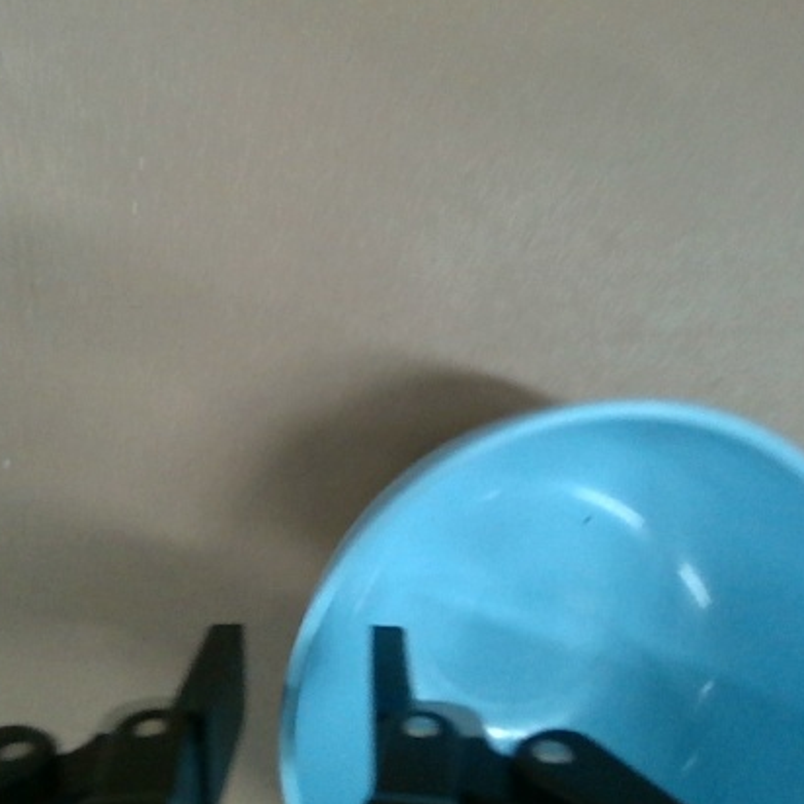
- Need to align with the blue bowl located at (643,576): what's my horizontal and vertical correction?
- 8 centimetres to the right / 2 centimetres up
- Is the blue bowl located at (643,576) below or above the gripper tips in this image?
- above
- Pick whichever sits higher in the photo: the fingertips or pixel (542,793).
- the fingertips
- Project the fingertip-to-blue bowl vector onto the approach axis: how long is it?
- approximately 3 centimetres
